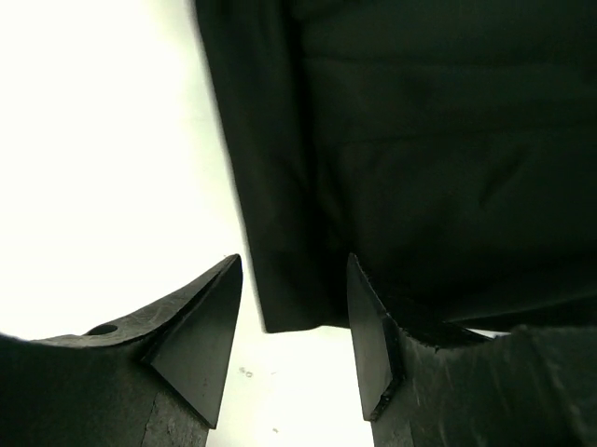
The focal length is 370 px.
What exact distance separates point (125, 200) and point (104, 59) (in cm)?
8.6

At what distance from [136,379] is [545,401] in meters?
0.058

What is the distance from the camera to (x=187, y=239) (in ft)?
0.720

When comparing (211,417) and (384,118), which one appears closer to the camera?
(211,417)

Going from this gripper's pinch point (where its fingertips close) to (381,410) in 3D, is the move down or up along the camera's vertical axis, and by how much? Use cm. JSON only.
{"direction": "down", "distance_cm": 2.3}

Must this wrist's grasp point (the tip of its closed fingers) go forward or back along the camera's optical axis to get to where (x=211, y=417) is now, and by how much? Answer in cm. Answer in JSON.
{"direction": "back", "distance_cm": 4.4}

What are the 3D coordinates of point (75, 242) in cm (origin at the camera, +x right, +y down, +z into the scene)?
(-17.4, 1.6, 27.3)

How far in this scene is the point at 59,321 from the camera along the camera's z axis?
307 mm

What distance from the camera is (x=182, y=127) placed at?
0.665ft

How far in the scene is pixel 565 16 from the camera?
11.5 centimetres

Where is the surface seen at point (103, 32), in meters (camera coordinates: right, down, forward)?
(-0.120, -0.112, 0.214)

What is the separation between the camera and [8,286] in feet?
1.099

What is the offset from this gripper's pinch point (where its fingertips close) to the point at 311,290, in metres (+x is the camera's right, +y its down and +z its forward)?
(0.008, 0.015, 0.030)

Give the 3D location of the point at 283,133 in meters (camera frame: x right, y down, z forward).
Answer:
(-0.010, -0.040, 0.165)

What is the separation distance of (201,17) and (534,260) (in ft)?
0.567

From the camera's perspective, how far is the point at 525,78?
0.409 feet

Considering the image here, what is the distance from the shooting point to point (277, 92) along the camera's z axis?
16.1cm

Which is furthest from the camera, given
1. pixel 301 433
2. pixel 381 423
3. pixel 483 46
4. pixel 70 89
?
pixel 70 89

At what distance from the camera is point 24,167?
28.1cm

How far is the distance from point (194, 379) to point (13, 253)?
324mm

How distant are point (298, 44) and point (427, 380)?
149 millimetres

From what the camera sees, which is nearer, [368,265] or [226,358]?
[226,358]

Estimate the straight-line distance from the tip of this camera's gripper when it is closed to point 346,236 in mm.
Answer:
35

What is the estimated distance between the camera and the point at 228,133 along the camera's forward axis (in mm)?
173

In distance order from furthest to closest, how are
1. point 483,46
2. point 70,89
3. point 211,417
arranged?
point 70,89 > point 483,46 > point 211,417

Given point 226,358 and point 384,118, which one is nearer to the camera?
point 226,358

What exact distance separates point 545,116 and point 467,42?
38mm
